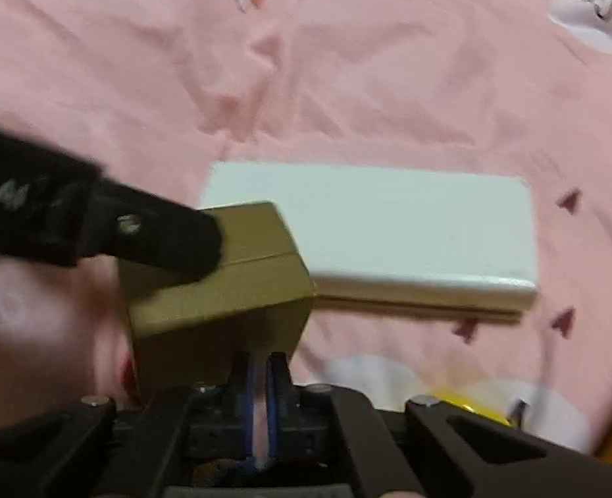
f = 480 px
### Measure how much further back the point at <207, 74> is relative to the point at <62, 83>. Give it in mm. Return JSON.
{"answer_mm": 52}

### Measure how much further back the point at <559, 265> is relative to the point at <214, 362>. Give it in mm. Return JSON.
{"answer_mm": 49}

### Measure how much further back the point at <449, 112> is relative to the point at <200, 259>. Give it in mm. Return JSON.
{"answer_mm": 128}

### Give an estimate of the distance between the point at <152, 82> and the point at <207, 74>. Give it in mm. Return JSON.
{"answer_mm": 33}

### What's the z-distance of the point at <152, 82> from the camera? Give it in mm. Return JSON.
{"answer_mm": 247}

### Give me the direct distance from the point at <559, 265> to the point at <62, 83>. Give it in mm. Return JSON.
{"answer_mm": 250}

